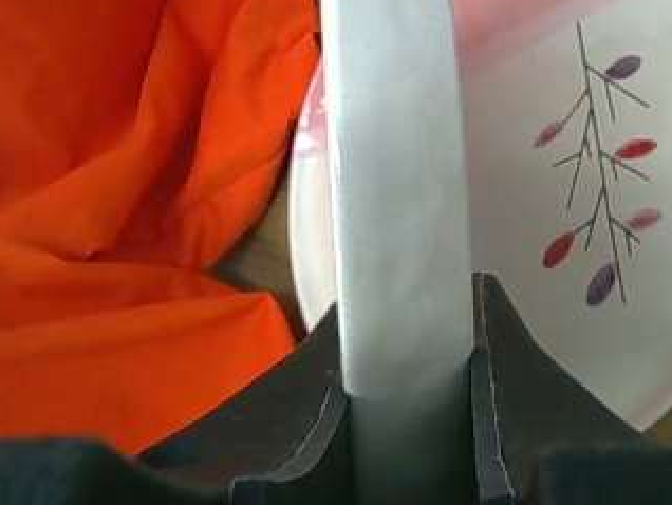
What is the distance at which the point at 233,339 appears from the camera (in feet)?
1.140

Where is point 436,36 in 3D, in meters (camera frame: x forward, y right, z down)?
(0.090, 0.011, -0.024)

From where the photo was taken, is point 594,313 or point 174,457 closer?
point 174,457

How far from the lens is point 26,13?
330 mm

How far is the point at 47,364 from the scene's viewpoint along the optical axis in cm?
30.6

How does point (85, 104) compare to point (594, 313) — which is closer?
point (594, 313)

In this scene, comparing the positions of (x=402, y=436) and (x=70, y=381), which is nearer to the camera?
(x=402, y=436)

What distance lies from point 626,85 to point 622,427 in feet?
0.616

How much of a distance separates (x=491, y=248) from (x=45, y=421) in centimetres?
17.1

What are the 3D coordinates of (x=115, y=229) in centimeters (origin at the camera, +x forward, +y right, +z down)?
(34.4, -8.6, -1.0)

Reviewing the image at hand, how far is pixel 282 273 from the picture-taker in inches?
14.60

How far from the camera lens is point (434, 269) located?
3.62 inches

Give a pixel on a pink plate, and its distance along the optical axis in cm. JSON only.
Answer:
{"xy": [624, 100], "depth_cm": 24.5}

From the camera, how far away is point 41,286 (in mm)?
302

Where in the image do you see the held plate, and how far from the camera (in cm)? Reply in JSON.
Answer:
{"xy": [387, 100], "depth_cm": 8.8}

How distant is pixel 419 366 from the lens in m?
0.094

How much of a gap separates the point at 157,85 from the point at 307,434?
0.320m

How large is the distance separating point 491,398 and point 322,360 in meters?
0.025

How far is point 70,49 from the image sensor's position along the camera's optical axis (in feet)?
1.142
